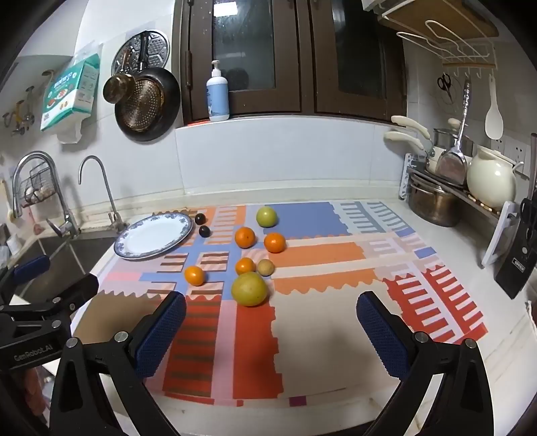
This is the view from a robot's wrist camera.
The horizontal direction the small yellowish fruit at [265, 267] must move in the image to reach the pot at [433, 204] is right.
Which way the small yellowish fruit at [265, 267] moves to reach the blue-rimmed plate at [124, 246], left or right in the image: left.
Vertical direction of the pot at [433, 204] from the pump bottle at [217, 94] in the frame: down
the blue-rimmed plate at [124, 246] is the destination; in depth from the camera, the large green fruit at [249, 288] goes farther
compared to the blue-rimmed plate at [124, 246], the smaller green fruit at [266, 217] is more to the right in this shot.
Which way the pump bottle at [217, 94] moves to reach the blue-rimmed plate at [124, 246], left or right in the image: left.
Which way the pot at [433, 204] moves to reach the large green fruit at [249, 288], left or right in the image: left.
